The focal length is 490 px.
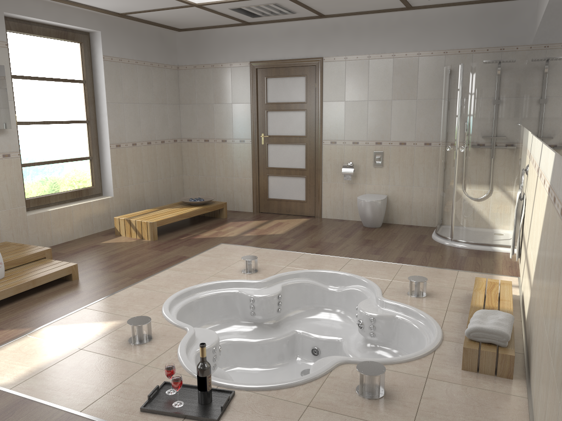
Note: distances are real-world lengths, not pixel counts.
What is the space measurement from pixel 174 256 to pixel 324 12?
3378 mm

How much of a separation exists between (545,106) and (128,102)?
546 centimetres

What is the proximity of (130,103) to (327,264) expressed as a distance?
354cm

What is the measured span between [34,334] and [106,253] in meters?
1.93

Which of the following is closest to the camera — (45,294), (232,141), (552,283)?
(552,283)

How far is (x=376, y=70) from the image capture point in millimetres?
6065

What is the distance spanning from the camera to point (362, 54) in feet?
20.0

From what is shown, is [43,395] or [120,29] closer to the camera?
[43,395]

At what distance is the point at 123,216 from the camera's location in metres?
5.90

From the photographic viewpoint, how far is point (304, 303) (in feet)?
14.4

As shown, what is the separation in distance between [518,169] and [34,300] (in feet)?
14.9

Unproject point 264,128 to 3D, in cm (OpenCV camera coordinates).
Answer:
(-23, -116, 685)

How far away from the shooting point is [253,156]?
697 centimetres

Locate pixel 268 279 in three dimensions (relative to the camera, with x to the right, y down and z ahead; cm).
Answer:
(-11, 59, 419)

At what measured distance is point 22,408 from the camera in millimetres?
2403

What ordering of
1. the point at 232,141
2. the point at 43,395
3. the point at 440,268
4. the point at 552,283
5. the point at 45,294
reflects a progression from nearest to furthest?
the point at 552,283
the point at 43,395
the point at 45,294
the point at 440,268
the point at 232,141

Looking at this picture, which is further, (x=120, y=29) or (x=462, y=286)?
(x=120, y=29)

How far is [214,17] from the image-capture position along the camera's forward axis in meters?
6.05

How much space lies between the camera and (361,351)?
3.76 meters

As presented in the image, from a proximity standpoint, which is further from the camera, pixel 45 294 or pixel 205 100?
pixel 205 100

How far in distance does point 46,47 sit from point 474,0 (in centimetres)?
471

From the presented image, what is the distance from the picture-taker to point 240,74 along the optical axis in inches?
269

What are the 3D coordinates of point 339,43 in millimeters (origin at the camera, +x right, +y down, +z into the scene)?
(751, -2126, 6192)
